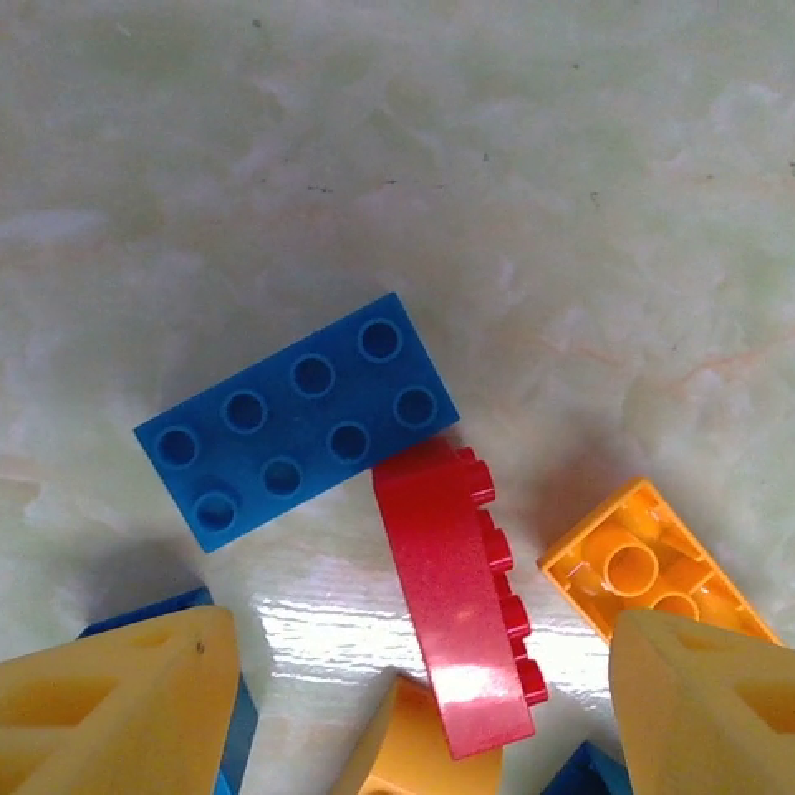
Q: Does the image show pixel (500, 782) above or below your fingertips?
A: below
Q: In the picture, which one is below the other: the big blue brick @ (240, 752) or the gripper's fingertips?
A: the big blue brick @ (240, 752)
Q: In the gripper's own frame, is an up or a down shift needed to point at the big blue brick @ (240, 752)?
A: down
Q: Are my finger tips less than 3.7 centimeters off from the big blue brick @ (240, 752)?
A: nope
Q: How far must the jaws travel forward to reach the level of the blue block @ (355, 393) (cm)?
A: 5.5 centimeters
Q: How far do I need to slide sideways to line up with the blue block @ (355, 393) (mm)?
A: left by 15 millimeters
